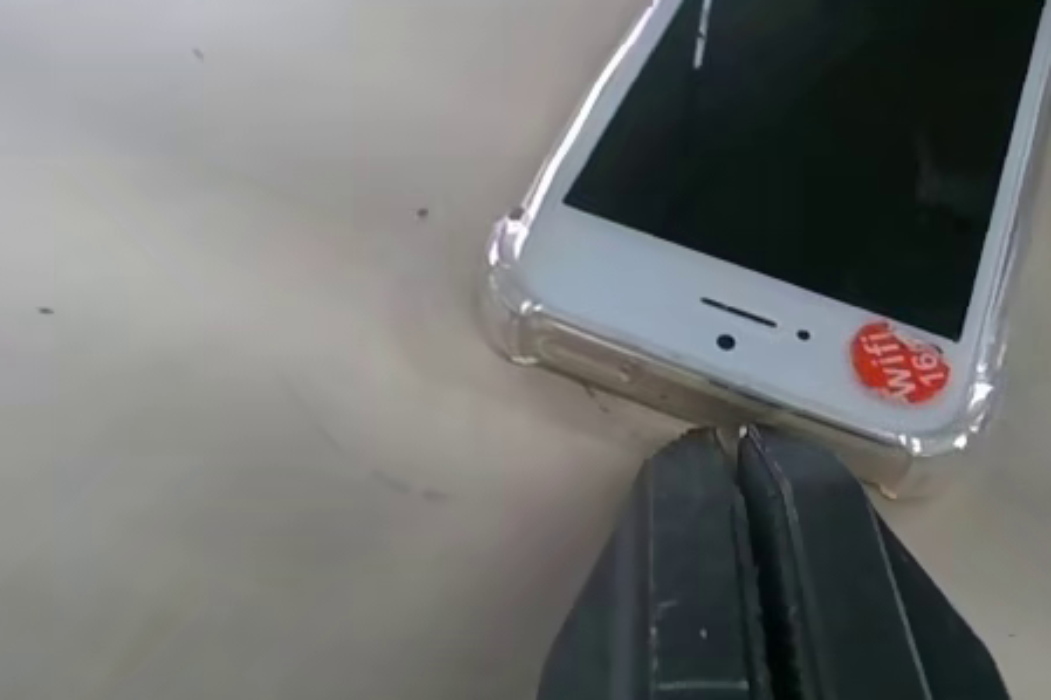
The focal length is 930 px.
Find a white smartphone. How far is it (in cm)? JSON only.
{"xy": [771, 230], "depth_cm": 11.3}
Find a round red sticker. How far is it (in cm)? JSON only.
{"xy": [904, 371], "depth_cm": 10.6}
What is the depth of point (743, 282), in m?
0.109
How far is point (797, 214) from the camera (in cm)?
11.5
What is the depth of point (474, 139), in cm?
12.4
